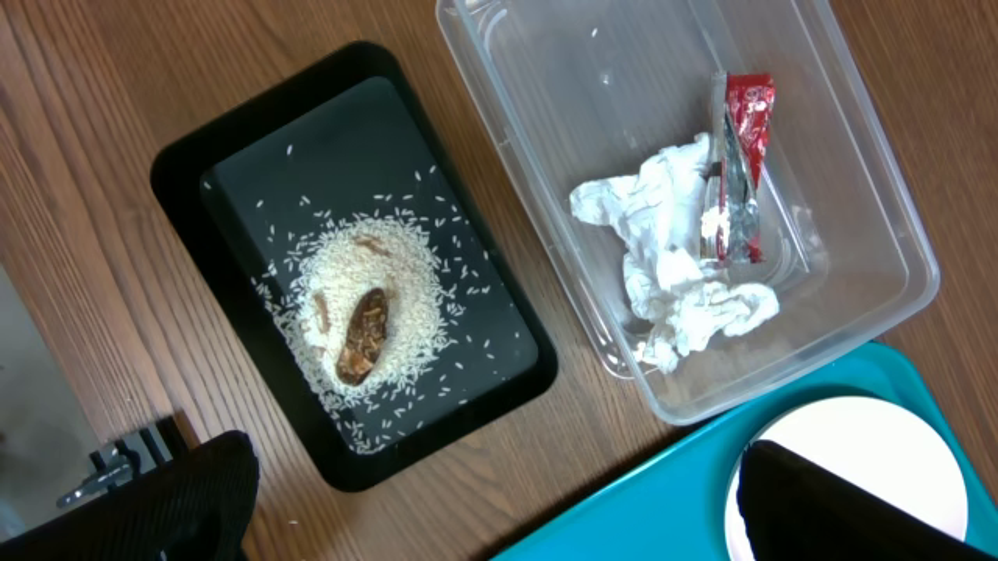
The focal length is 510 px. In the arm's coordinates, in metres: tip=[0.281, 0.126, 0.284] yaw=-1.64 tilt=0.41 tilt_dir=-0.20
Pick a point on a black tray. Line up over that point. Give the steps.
Black tray: at (331, 141)
Going straight down, the gripper lands at: (477, 307)
Gap right in the image ≈ -0.108 m
Gap up in the image ≈ 0.122 m
Image right, in the arm's axes = (cos(yaw), sin(yaw)) = (cos(-1.64), sin(-1.64)) = (-0.069, -0.998)
Image up, in the arm's axes = (-sin(yaw), cos(yaw)) = (0.998, -0.069)
Move = gap right · image right + gap up · image up = -0.108 · (-0.069, -0.998) + 0.122 · (0.998, -0.069) = (0.129, 0.099) m
Target = tip + move = (0.281, 0.126) + (0.129, 0.099) = (0.410, 0.225) m
Length of the move = √(0.129² + 0.099²) = 0.163 m
Lined up already (within 0.02 m)? 0.163 ≥ 0.02, so no
